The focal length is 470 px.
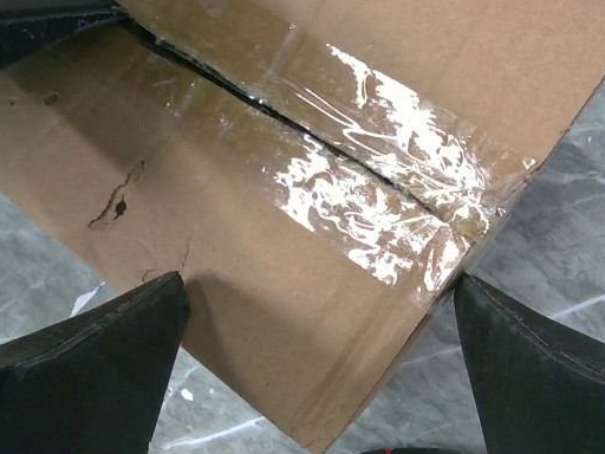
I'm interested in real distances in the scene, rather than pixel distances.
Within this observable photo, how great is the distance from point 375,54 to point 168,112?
7.2cm

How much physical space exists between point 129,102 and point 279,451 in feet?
0.609

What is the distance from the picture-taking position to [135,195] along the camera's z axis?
16.3 centimetres

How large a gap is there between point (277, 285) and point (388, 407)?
0.408ft

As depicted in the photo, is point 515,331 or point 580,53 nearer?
point 515,331

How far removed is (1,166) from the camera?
0.181m

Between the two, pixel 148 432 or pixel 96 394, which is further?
pixel 148 432

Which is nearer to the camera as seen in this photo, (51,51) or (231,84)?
(231,84)

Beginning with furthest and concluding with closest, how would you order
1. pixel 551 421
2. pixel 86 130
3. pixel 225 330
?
1. pixel 86 130
2. pixel 225 330
3. pixel 551 421

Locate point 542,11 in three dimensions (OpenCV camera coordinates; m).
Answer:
(0.068, -0.061, 0.125)

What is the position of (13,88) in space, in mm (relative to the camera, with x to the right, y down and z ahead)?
(-109, -52, 181)

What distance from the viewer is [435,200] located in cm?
12.9

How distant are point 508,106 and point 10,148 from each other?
0.576 feet

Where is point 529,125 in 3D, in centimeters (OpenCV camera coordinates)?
(6.3, -2.8, 12.4)

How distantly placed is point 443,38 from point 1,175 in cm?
16.5

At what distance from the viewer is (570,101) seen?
122mm

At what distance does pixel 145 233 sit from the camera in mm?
161

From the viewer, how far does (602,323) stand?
0.206m

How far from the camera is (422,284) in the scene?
12.9 cm

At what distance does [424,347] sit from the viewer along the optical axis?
8.96 inches

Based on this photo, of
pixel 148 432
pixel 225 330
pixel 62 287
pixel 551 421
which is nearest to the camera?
pixel 551 421

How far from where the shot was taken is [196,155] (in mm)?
156
